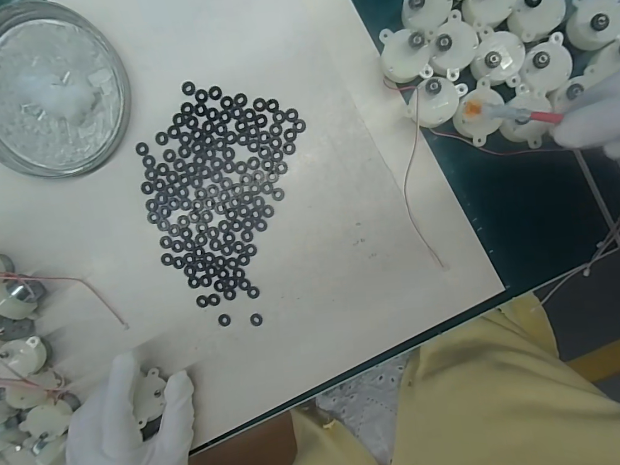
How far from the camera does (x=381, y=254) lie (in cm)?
27.4

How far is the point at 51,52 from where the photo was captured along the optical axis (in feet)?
0.89

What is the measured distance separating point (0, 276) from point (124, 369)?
12.7 cm

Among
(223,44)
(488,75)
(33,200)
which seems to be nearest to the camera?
(488,75)

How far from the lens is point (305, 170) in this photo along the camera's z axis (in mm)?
271

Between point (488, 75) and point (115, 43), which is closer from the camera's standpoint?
point (488, 75)

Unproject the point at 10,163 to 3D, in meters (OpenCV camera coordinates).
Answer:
(-0.251, -0.058, 0.280)

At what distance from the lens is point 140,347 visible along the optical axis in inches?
11.52

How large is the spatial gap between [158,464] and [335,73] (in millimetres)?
338

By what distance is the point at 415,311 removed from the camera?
0.27m

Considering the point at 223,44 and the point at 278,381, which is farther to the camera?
the point at 278,381

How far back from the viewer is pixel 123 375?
0.857ft

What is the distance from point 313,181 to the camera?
271 millimetres

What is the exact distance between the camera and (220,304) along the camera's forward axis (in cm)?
28.9

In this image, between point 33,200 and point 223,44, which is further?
point 33,200

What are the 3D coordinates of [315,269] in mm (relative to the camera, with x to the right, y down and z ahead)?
(5, 31, 279)

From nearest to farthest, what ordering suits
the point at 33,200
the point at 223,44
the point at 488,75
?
the point at 488,75
the point at 223,44
the point at 33,200

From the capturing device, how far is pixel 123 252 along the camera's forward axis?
0.958ft

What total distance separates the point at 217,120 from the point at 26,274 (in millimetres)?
213

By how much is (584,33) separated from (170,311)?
375 mm

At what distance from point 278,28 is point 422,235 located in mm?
198

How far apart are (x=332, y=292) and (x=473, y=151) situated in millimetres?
160

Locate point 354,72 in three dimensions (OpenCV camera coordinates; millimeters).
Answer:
(35, -124, 260)
